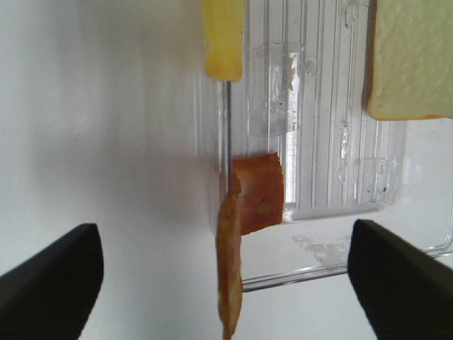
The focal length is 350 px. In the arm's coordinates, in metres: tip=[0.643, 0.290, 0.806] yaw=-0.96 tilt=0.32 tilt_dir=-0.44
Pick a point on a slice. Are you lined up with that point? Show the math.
Slice: pixel (413, 54)
Where the gripper would land: (225, 246)
Offset right in the picture ≈ 0.113 m
Offset up in the picture ≈ 0.070 m
Picture right, in the arm's axes = (cos(yaw), sin(yaw)) = (cos(-0.96), sin(-0.96)) = (0.574, -0.819)
Picture up, in the arm's axes = (-sin(yaw), cos(yaw)) = (0.819, 0.574)
Move = offset right × picture right + offset up × picture up = 0.113 × (0.574, -0.819) + 0.070 × (0.819, 0.574) = (0.122, -0.052) m
Goal = tip + move = (0.643, 0.290) + (0.122, -0.052) = (0.765, 0.238) m
Length of the move = √(0.122² + (-0.052)²) = 0.133 m
Lined up (within 0.02 m)? 0.133 ≥ 0.02, so no
